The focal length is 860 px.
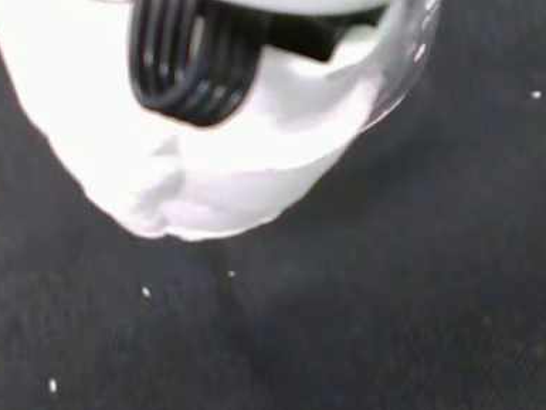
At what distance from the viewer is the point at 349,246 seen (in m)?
0.143

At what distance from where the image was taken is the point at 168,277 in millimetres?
140

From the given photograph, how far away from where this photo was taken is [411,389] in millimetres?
127

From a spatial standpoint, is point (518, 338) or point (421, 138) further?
point (421, 138)

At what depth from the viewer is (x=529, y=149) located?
0.504 ft

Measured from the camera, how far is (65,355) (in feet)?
0.435

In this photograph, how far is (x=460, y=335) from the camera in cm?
13.2

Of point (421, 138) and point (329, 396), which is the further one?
point (421, 138)

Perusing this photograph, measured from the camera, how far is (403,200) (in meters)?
0.148

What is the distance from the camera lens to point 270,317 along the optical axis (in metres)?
0.135

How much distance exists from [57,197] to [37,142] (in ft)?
0.047

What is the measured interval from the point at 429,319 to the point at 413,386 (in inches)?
0.46

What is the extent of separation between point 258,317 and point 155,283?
0.018 meters

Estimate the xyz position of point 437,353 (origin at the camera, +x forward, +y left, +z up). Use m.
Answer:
(0.130, -0.025, -0.022)

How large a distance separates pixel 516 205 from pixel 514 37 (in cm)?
4.2

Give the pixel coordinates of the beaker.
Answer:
(411, 33)

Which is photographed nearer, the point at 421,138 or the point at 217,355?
the point at 217,355

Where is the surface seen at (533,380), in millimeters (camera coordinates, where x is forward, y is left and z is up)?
(127, -38, -26)
